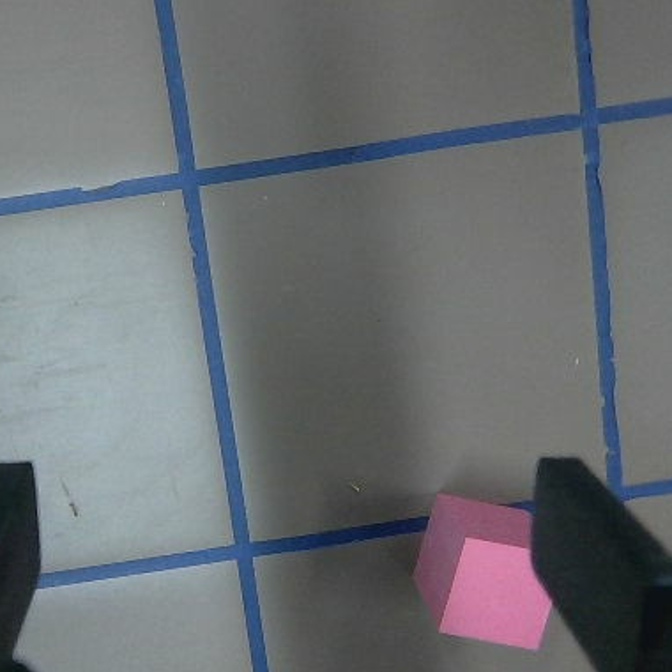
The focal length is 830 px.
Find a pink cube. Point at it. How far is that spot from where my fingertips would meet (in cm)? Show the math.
Where the fingertips would meet: at (284, 477), depth ~ 15.9 cm
Pink cube: at (480, 588), depth ~ 46.9 cm
Ahead = object depth - fingertip depth = 46.9 - 15.9 = 31.0 cm
Right of the fingertips ~ 13.3 cm
Down from the fingertips ~ 13.8 cm
Straight-line distance = sqrt(ahead**2 + right**2 + down**2) = sqrt(31.0**2 + 13.3**2 + 13.8**2) = 36.4 cm
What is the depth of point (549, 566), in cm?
13.7
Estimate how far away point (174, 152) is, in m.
0.482
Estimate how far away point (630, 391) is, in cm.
51.2
